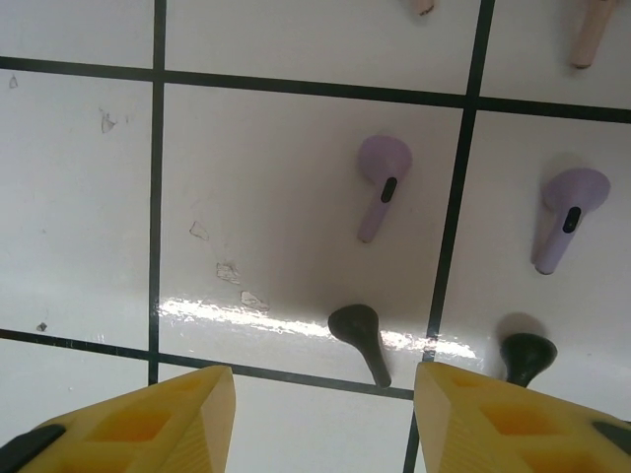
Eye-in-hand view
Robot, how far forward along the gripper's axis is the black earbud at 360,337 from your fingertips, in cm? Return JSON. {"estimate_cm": 3.1}
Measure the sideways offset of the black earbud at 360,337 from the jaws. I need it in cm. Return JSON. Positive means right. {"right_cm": 1.2}
